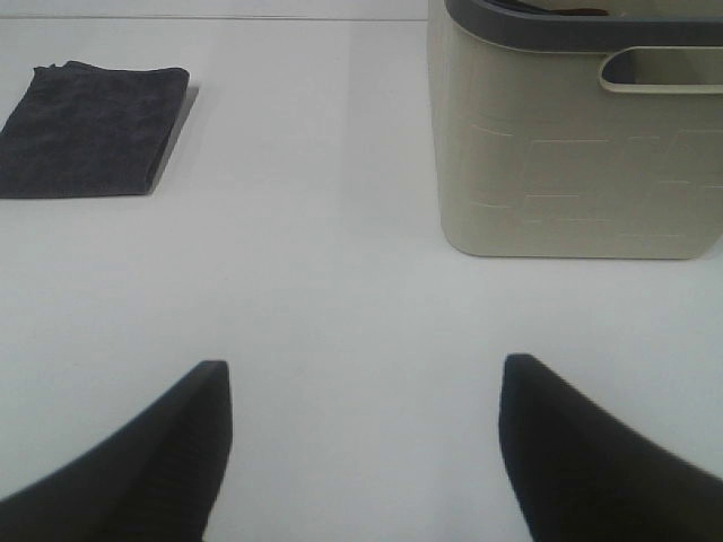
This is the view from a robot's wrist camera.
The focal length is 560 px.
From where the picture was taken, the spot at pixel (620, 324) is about 15.7 in away.
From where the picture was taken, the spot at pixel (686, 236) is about 15.9 in away.
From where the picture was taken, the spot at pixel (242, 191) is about 19.4 in away.
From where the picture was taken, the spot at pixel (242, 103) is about 22.5 in away.
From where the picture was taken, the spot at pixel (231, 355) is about 15.3 in away.
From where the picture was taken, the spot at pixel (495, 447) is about 13.5 in away.
